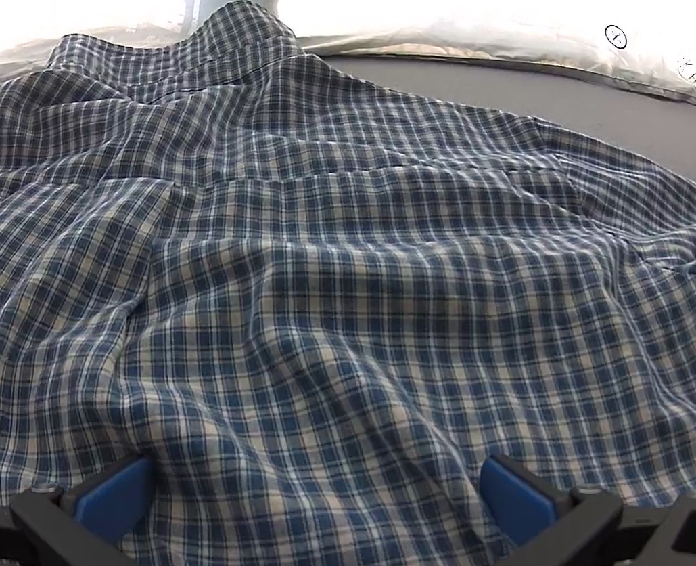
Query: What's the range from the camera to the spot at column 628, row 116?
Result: 0.399 m
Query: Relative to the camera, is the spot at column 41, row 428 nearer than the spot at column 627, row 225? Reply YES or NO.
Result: YES
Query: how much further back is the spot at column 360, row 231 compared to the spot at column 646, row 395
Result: 0.073 m
